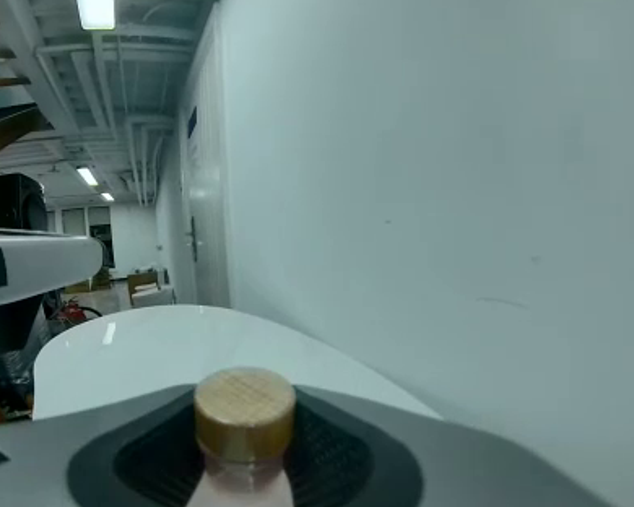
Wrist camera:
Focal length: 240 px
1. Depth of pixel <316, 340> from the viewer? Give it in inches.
~19.5 inches.
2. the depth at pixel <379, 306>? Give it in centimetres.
~36.7 centimetres.
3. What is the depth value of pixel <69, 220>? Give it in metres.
~2.462 metres.
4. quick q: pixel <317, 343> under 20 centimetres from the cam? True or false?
False.
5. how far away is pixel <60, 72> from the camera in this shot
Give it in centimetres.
~80.1 centimetres.
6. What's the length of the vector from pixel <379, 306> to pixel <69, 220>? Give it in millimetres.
~4311 millimetres.
